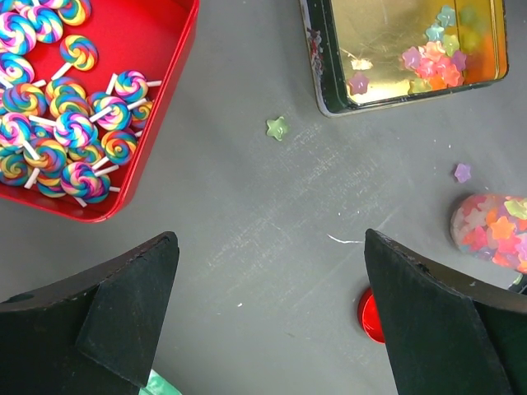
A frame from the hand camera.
range to the red tray @ (143, 36) from gripper tips = 21.2 cm.
